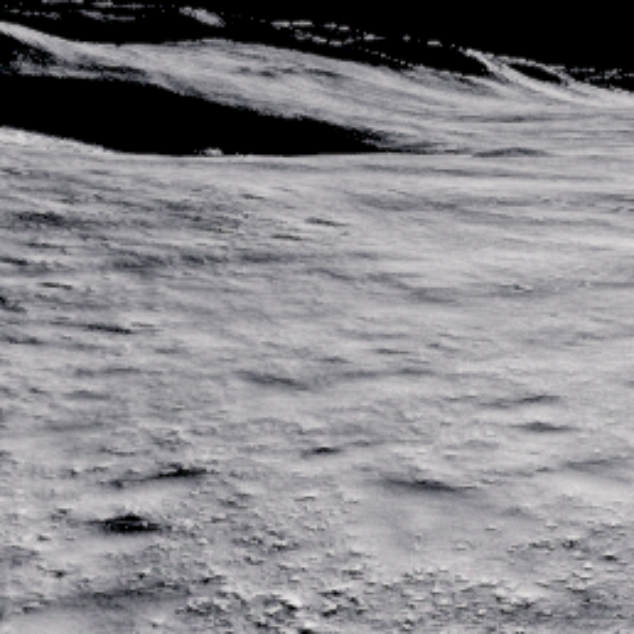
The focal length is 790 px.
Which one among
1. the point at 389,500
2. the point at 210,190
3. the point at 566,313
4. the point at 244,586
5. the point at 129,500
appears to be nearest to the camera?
the point at 244,586

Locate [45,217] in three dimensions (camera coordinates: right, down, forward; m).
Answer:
(-7.56, -2.75, 25.45)

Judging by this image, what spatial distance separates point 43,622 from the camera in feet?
17.9

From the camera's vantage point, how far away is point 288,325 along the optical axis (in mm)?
13855

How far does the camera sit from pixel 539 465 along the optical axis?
6981 millimetres

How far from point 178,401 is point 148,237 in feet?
45.0

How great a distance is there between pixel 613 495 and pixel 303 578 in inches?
104

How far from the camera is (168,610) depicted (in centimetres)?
538

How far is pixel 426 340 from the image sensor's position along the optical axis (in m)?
12.4

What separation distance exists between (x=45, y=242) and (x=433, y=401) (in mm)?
15430

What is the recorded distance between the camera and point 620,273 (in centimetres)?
1794

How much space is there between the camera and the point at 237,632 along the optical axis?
500 centimetres

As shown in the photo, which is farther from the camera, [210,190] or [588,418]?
[210,190]

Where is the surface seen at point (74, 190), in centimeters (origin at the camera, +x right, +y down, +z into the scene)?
(-804, -424, 3036)

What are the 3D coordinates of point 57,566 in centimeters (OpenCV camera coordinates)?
(-185, 187, 622)

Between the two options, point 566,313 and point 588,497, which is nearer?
point 588,497

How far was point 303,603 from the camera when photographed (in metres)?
5.22

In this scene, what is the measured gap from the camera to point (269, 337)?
1304 centimetres

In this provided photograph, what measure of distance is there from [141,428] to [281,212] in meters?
19.3

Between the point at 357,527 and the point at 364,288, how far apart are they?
10.8 metres

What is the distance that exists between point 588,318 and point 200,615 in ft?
32.6

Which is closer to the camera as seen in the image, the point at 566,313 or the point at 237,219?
the point at 566,313

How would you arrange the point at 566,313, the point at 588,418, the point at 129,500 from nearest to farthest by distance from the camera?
the point at 129,500, the point at 588,418, the point at 566,313
